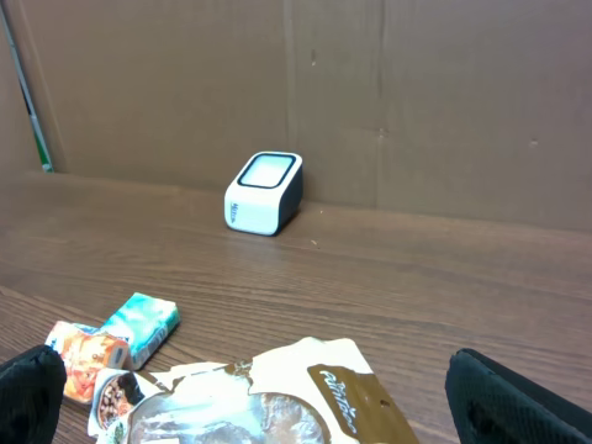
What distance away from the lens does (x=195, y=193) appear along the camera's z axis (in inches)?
29.43

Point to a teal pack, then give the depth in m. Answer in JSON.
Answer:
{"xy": [141, 326], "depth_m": 0.357}

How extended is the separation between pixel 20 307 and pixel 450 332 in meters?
0.463

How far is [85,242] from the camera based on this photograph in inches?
22.80

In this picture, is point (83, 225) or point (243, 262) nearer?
point (243, 262)

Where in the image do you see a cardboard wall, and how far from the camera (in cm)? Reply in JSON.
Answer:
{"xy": [422, 86], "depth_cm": 55.5}

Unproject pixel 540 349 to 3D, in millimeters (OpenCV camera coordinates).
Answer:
(207, 109, 361)

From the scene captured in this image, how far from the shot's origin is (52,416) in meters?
0.086

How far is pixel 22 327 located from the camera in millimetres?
401

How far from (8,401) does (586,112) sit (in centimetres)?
60.8

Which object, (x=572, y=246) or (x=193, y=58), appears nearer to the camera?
(x=572, y=246)

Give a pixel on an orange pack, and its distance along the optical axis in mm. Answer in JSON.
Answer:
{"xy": [86, 359], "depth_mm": 302}

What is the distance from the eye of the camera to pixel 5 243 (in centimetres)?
58.5

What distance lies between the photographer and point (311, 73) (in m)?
0.604

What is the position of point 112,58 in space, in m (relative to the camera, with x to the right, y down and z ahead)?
(-0.355, -0.318, 0.741)

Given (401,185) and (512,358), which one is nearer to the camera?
(512,358)

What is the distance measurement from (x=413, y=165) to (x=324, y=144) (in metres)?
0.138

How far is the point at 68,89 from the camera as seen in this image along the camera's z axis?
2.705 ft

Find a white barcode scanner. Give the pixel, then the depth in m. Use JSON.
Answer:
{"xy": [264, 194], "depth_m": 0.561}

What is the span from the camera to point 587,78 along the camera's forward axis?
48.9cm

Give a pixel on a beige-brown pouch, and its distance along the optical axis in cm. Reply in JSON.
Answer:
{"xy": [329, 389], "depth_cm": 29.0}
